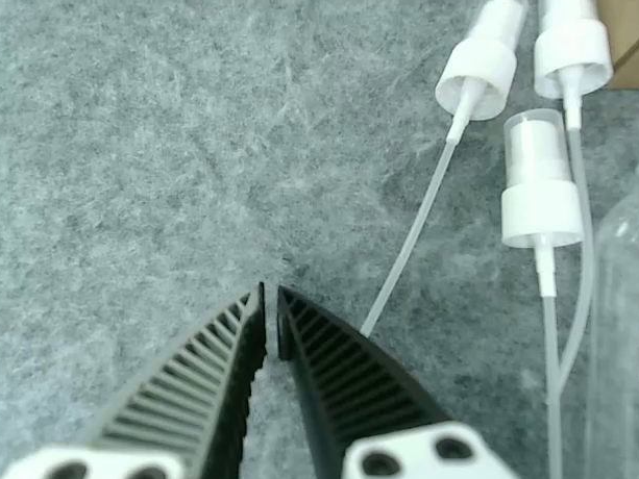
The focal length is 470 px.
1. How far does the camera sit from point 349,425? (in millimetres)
The z-distance from the camera to point 349,425 is 85 millimetres.
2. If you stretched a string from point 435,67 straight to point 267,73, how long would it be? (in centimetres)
As the crow flies, point 435,67 to point 267,73 is 5.7 centimetres.
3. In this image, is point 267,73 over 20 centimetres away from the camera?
nope
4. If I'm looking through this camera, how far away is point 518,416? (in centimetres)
Point 518,416 sits 13.6 centimetres from the camera.
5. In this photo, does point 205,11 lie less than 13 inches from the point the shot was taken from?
yep
